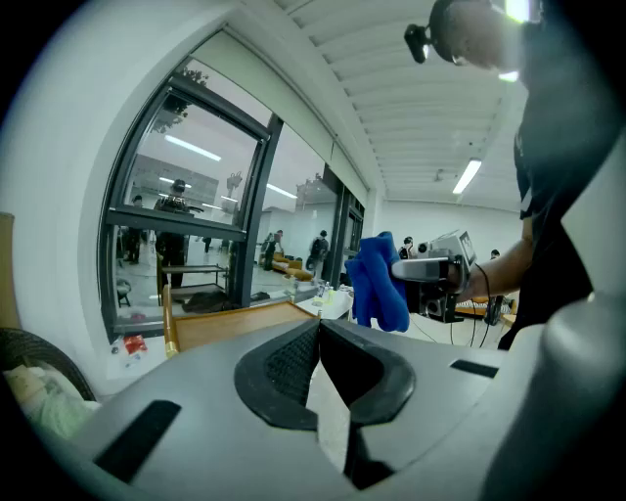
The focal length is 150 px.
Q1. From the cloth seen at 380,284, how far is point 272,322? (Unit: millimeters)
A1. 658 millimetres

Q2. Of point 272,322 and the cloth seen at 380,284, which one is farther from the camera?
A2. point 272,322

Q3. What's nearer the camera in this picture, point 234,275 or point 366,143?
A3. point 234,275

